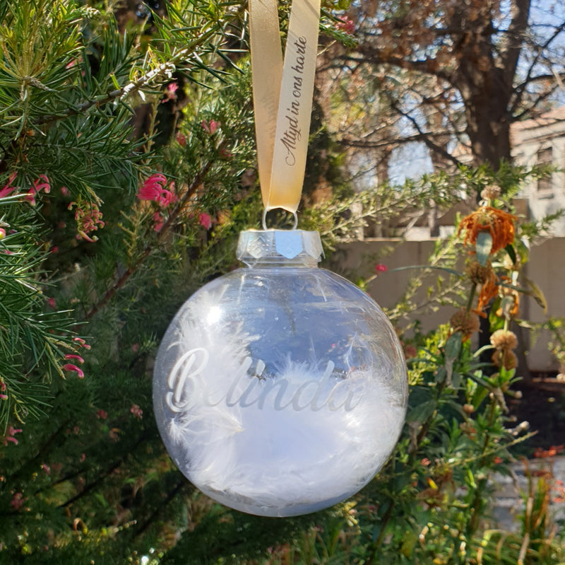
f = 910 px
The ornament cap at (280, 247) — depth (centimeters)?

29.4

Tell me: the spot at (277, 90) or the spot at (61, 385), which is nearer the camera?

spot at (277, 90)

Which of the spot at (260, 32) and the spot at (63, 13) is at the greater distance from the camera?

spot at (260, 32)

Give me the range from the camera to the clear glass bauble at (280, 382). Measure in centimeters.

26.5

